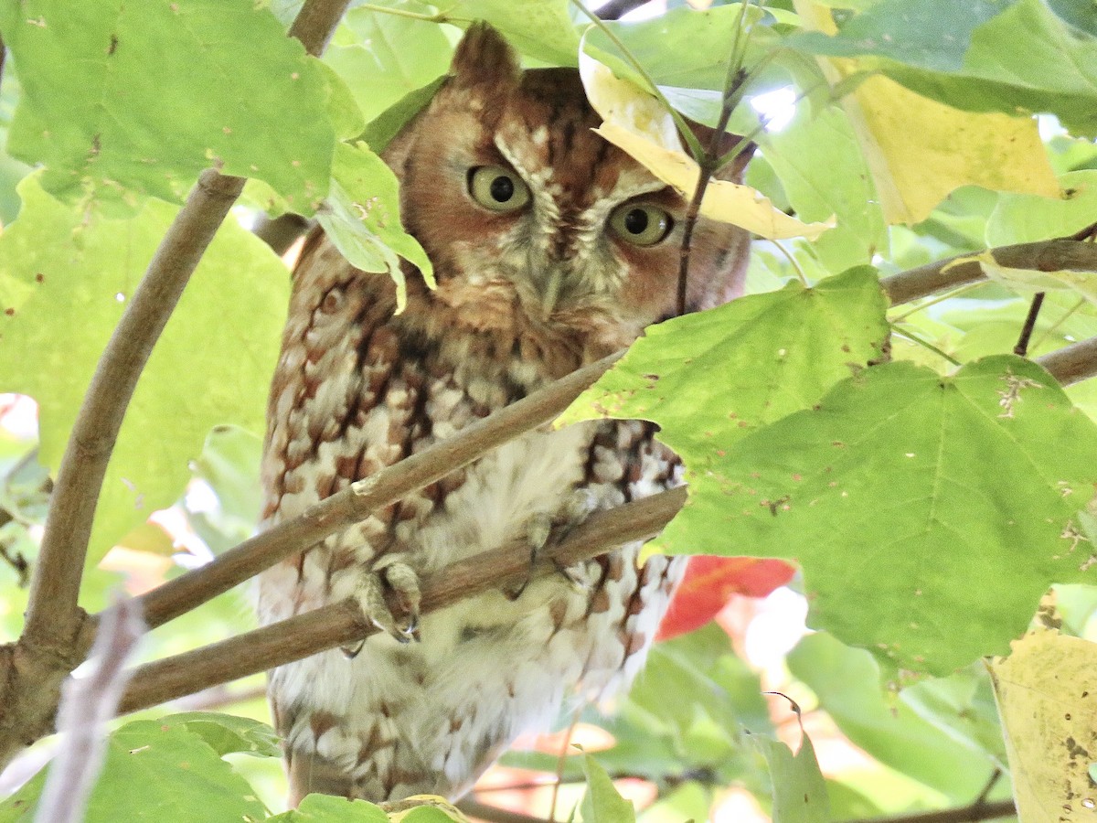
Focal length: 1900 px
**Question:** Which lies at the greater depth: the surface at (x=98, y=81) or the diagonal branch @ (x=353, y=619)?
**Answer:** the diagonal branch @ (x=353, y=619)

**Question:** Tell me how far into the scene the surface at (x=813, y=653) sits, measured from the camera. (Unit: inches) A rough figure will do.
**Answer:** about 23 in

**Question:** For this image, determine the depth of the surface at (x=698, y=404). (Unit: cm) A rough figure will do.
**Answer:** about 36 cm

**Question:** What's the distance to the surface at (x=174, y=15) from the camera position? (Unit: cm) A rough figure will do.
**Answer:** about 33 cm

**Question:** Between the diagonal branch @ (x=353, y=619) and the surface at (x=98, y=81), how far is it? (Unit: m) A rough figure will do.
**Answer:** about 0.15 m

